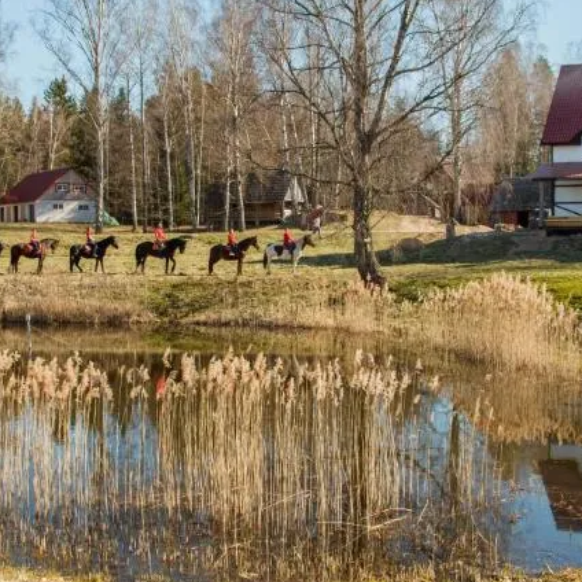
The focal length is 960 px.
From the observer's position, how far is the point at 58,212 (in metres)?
60.8

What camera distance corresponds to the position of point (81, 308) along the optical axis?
23.8m

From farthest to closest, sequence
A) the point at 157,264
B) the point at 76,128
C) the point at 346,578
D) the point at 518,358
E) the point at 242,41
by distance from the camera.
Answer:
the point at 76,128 → the point at 242,41 → the point at 157,264 → the point at 518,358 → the point at 346,578

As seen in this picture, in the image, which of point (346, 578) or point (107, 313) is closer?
point (346, 578)

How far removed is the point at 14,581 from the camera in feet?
23.4

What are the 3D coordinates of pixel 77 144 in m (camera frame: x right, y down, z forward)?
(-14.08, -9.64, 63.36)

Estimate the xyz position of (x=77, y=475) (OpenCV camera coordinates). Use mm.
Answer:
(-2037, 1760, 9288)

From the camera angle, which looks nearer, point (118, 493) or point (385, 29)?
point (118, 493)

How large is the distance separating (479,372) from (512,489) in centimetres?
634

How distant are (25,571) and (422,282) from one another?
18.9 metres

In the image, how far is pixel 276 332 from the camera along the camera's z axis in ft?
71.5

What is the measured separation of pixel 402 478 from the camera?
961 cm

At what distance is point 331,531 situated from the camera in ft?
28.2

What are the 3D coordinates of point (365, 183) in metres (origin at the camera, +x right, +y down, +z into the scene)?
(1.87, -2.70, 23.99)

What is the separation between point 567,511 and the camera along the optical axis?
9.38 meters

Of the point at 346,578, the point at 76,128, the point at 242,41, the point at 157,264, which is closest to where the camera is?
the point at 346,578

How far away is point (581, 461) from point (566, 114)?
31132mm

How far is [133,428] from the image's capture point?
1194 cm

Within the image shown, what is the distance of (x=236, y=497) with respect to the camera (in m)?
8.85

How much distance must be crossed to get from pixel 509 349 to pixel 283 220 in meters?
33.1

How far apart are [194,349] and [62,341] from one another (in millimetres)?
3141

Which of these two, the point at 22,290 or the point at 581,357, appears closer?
the point at 581,357

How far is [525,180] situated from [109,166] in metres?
24.4
